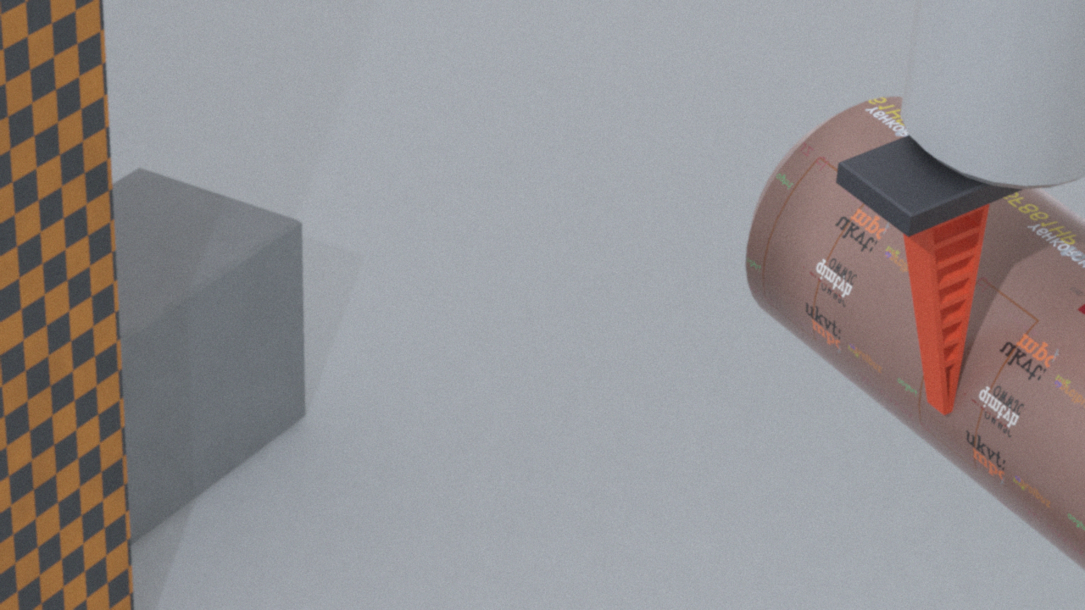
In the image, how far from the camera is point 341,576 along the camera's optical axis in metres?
2.65

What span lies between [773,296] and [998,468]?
0.08 metres

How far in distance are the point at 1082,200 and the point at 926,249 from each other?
2.64 m

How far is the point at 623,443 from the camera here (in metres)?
2.83

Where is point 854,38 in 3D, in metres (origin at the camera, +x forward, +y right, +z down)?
(3.588, 0.352, -0.301)

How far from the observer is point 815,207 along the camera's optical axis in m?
0.73

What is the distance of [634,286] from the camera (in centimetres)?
308.2

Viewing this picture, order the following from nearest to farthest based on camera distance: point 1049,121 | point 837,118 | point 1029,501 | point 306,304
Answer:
point 1049,121 < point 1029,501 < point 837,118 < point 306,304

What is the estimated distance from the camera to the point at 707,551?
105.89 inches

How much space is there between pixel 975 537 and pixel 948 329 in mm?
2055

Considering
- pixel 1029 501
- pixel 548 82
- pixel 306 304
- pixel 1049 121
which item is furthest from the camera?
pixel 548 82

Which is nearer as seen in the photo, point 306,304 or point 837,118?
point 837,118

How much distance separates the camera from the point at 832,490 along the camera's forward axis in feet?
9.11

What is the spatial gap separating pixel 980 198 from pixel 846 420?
2.24m

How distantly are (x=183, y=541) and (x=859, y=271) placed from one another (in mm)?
2010

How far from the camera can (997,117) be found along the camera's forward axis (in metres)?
0.64

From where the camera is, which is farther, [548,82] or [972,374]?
[548,82]

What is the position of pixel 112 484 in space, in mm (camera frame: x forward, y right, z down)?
(2435, -330, 137)

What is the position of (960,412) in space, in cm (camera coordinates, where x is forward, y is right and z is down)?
(70.1, 9.2, 2.4)

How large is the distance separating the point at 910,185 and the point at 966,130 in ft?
0.05

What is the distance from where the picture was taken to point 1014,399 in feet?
2.26

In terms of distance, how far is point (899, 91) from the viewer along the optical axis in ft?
11.39
